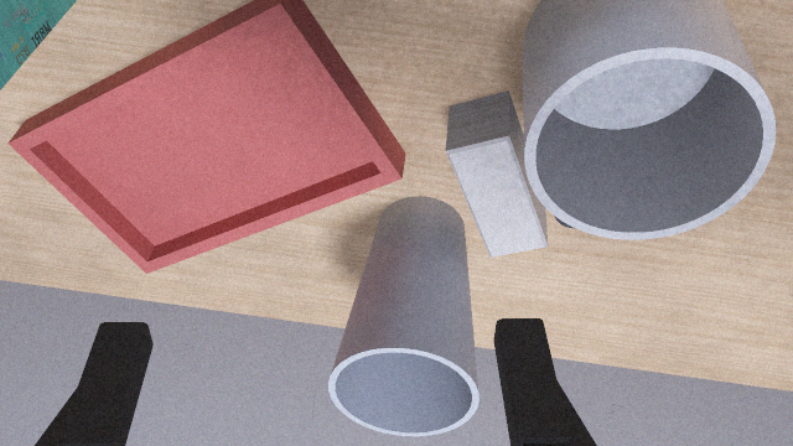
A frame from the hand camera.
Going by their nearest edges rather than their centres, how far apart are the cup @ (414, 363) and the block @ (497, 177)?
1.3 centimetres.
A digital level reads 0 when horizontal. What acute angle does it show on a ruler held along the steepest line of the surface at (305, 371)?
90 degrees.
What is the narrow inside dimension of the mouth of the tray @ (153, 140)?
8.5 centimetres.
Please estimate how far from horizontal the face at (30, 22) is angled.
90 degrees.
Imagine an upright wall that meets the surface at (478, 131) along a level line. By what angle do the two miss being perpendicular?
90 degrees.
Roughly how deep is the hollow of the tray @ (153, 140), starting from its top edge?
1.2 centimetres.
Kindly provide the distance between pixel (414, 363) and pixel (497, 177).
10.5 centimetres.
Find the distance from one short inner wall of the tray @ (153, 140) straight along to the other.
14.9 centimetres.
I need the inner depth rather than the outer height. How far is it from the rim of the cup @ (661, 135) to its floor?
6.7 centimetres.
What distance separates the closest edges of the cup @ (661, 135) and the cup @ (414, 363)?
6.8 centimetres.
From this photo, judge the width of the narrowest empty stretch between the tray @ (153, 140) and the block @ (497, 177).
2.9 centimetres.
